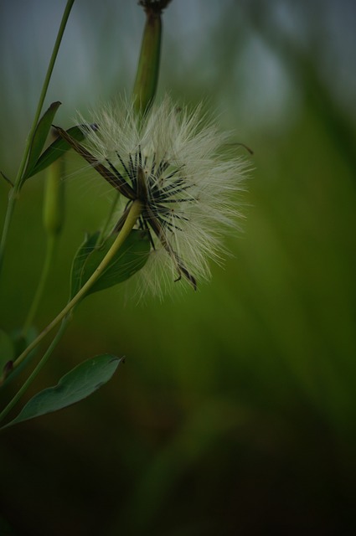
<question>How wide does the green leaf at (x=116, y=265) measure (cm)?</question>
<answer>1.2 centimetres.</answer>
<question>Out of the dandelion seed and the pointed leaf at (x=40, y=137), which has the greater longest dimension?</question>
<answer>The dandelion seed.</answer>
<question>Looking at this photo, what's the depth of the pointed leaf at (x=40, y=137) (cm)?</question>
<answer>17.6 centimetres.</answer>
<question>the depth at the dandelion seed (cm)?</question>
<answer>18.8 centimetres.</answer>
